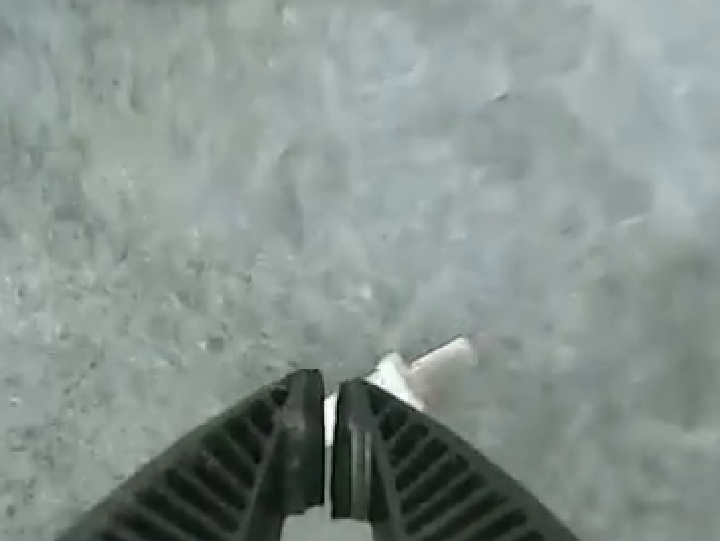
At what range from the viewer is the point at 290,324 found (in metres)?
0.196

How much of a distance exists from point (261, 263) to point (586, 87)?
0.086 meters

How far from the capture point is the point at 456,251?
202 millimetres

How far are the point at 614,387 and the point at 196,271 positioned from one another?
101 millimetres

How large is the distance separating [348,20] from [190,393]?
0.289 feet

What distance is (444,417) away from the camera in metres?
0.203

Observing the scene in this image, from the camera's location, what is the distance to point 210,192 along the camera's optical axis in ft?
0.630

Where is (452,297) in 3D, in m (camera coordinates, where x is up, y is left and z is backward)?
(-0.006, -0.021, -0.203)

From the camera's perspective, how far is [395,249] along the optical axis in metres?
0.200

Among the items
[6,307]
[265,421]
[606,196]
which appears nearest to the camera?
[265,421]

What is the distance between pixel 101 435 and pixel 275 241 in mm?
54

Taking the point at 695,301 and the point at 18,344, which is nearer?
the point at 18,344

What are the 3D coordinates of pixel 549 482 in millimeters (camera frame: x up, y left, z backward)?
(-50, -45, -208)

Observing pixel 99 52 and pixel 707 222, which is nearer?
pixel 99 52

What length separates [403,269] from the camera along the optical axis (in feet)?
0.657

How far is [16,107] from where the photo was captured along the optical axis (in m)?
0.185

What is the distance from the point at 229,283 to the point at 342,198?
0.031 meters

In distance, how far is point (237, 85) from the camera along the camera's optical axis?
19.2cm

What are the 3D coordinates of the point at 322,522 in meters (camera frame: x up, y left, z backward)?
(-0.056, 0.008, -0.199)

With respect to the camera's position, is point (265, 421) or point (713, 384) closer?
point (265, 421)

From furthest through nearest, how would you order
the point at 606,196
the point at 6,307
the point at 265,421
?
the point at 606,196
the point at 6,307
the point at 265,421

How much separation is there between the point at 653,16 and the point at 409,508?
147 millimetres

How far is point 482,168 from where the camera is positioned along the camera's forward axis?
203mm
